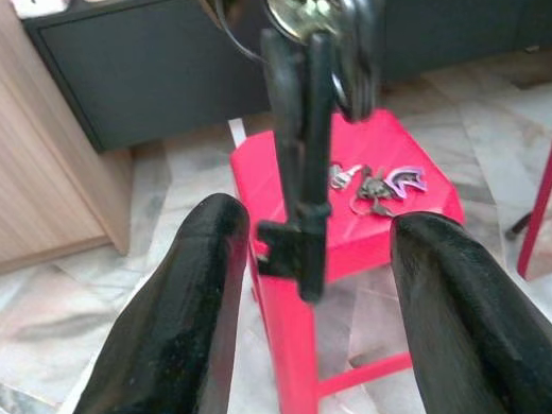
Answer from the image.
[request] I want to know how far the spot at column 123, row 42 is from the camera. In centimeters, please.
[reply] About 93.9 cm.
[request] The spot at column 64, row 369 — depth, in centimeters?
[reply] 94.2 cm or so.
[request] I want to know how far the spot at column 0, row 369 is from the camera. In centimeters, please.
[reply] The camera is 97.0 cm from the spot at column 0, row 369.
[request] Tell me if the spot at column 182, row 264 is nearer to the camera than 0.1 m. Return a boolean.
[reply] True
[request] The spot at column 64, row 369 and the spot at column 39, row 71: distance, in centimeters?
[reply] Approximately 64.1 cm.
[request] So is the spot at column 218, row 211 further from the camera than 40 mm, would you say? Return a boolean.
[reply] True
